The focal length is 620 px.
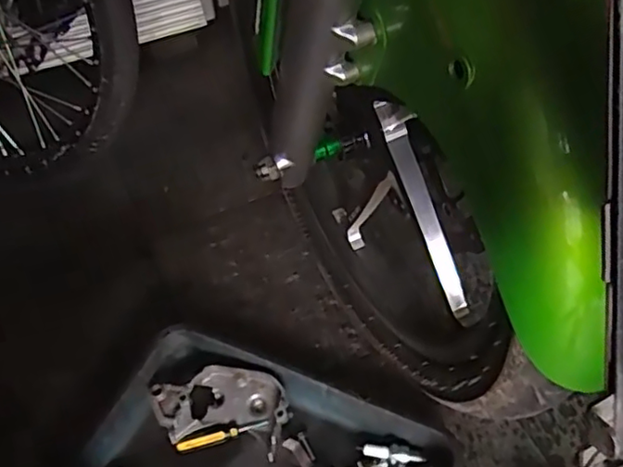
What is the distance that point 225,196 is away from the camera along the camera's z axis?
2.961 feet

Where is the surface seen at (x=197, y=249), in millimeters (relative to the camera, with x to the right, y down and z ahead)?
(-156, 22, 846)

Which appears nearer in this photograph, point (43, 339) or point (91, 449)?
point (91, 449)

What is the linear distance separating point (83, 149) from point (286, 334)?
381mm

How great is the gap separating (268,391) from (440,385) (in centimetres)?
20.1

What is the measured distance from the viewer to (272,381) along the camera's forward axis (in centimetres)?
68.0

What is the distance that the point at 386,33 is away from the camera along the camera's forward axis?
0.37m

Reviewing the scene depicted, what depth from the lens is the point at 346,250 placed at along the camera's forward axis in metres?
0.76

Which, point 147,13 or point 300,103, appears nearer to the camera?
point 300,103

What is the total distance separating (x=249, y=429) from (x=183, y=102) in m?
0.60

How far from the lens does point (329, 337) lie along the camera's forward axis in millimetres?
751

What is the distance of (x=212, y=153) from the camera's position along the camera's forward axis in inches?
37.71

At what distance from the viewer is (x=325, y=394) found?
66.8cm

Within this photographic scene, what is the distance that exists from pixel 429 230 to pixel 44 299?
20.17 inches

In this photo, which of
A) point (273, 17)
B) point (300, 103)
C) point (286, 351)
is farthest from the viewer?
point (286, 351)

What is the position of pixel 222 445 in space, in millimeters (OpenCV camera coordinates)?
(-97, 228, 672)

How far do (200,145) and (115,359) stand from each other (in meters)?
0.39

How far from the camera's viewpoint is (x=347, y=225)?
0.75 m

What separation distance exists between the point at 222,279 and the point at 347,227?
18.9cm

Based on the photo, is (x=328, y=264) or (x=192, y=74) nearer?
(x=328, y=264)

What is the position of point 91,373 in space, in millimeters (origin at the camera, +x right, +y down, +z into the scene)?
(-253, 161, 715)

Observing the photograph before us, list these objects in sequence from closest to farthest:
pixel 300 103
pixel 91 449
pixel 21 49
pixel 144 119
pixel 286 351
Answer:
1. pixel 300 103
2. pixel 91 449
3. pixel 286 351
4. pixel 21 49
5. pixel 144 119

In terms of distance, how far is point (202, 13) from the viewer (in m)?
1.13
